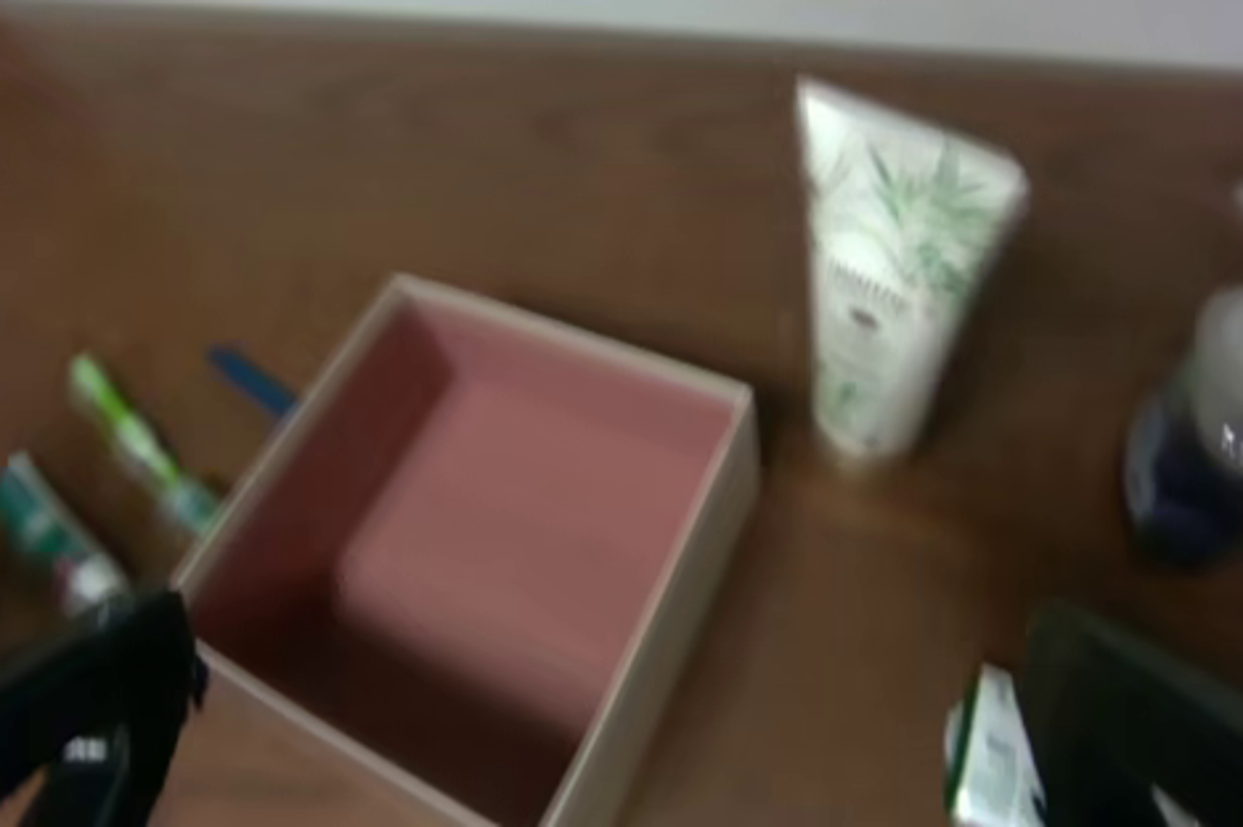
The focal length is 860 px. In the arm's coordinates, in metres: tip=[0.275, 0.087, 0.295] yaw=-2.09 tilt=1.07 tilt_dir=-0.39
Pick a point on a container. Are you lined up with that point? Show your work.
Container: pixel (451, 573)
Spot straight below the gripper: below the picture
Error right in the picture ~ -0.145 m
Error up in the picture ~ 0.134 m
Picture right, in the arm's axes = (cos(yaw), sin(yaw)) = (cos(-2.09), sin(-2.09)) = (-0.496, -0.868)
Picture up, in the arm's axes = (-sin(yaw), cos(yaw)) = (0.868, -0.496)
Move = error right * picture right + error up * picture up = -0.145 * (-0.496, -0.868) + 0.134 * (0.868, -0.496) = (0.188, 0.059) m
Goal = tip + move = (0.275, 0.087) + (0.188, 0.059) = (0.463, 0.146) m
Length of the move = sqrt(0.188**2 + 0.059**2) = 0.197 m
Lined up (within 0.02 m)? 0.197 >= 0.02, so no
